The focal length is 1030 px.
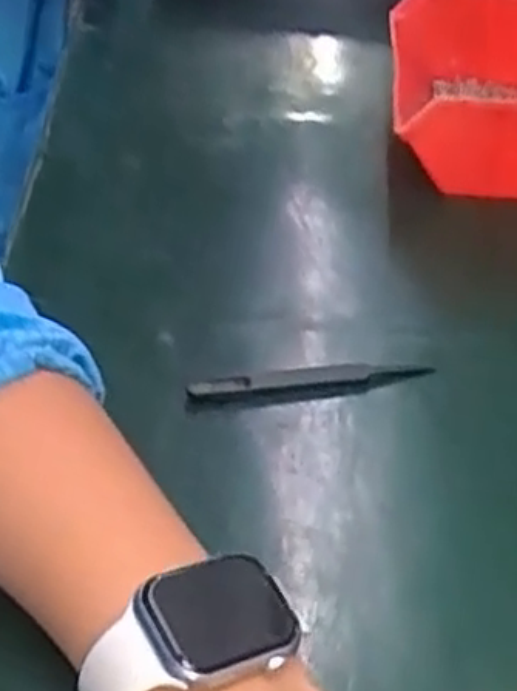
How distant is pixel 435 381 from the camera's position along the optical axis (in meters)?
0.474

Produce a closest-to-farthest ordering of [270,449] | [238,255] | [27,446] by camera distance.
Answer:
1. [27,446]
2. [270,449]
3. [238,255]

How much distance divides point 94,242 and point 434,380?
20.3 centimetres

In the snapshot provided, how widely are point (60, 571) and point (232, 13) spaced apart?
17.67 inches

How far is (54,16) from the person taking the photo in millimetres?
803

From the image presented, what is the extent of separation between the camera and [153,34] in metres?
0.659

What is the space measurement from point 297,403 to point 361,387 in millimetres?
31

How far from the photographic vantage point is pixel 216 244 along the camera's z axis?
0.527 m

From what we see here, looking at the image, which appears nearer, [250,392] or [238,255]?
[250,392]

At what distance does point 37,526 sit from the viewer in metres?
0.344

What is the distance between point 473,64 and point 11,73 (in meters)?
0.406

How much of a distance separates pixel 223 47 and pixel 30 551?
0.406 meters

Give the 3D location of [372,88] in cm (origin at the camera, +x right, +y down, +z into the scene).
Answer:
(6.8, -15.2, 61.5)

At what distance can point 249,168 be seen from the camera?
0.560 metres

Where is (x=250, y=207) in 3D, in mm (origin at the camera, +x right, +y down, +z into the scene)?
(-4, -71, 537)

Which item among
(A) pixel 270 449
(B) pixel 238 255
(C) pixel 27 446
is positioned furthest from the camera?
(B) pixel 238 255

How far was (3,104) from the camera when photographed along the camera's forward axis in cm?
87.5

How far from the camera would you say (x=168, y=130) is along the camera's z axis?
0.585 m

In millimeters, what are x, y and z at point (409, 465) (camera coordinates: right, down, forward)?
(70, 55, 473)

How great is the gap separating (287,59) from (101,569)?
407mm

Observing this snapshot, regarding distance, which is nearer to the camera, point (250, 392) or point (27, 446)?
point (27, 446)

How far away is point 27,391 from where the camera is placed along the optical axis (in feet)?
1.184
